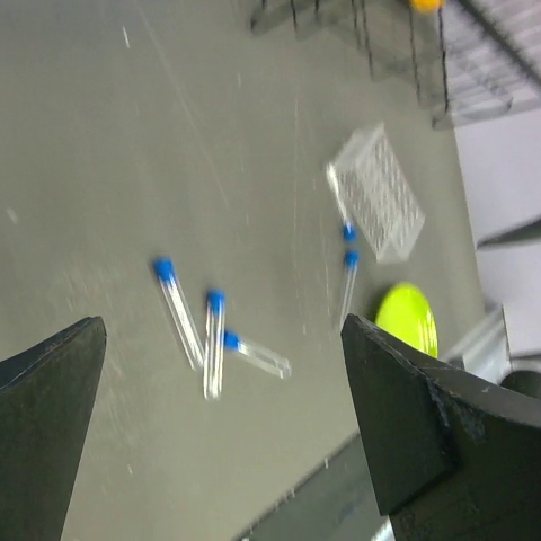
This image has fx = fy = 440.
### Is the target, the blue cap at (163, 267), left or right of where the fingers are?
Left

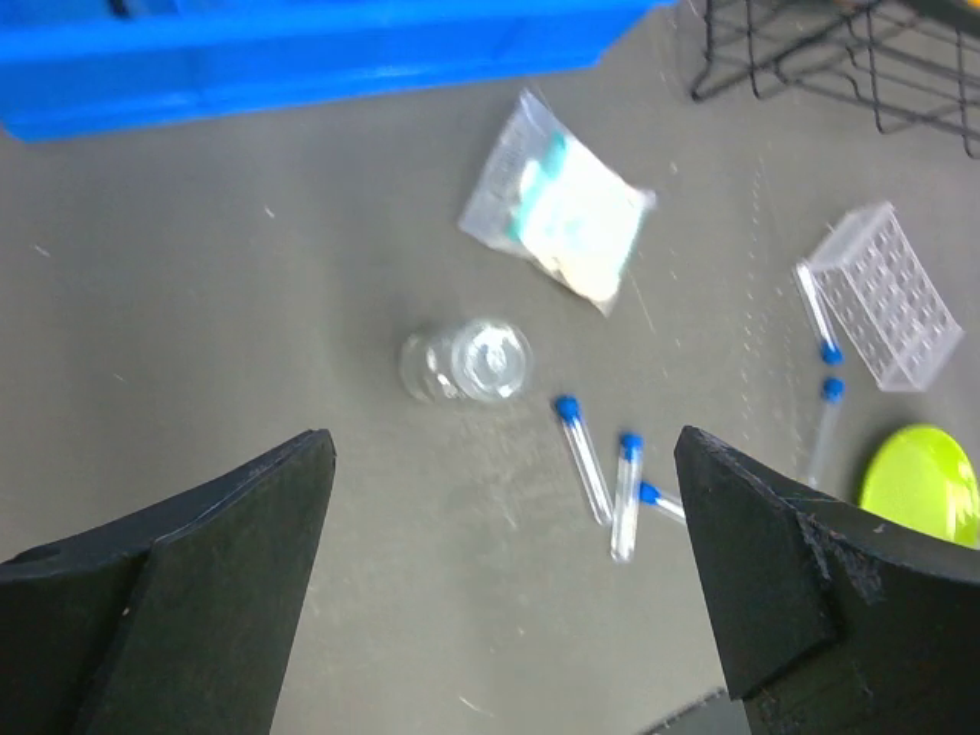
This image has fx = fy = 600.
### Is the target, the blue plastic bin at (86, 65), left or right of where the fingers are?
Left

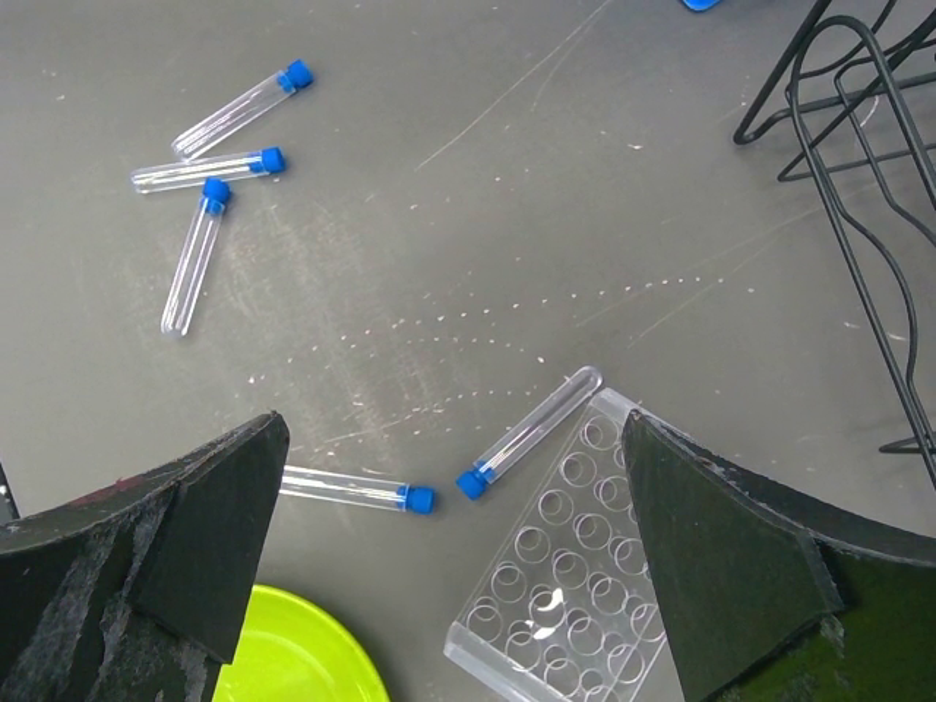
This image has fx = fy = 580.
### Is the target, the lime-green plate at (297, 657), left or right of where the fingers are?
Left

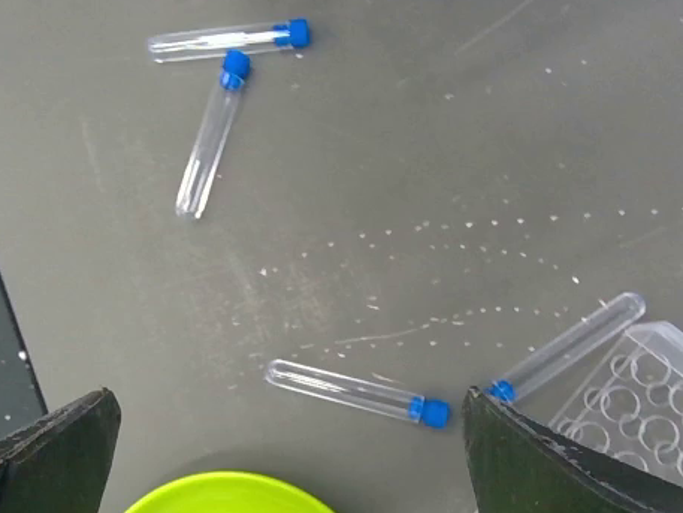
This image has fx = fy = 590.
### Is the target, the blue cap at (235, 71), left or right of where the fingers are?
Left

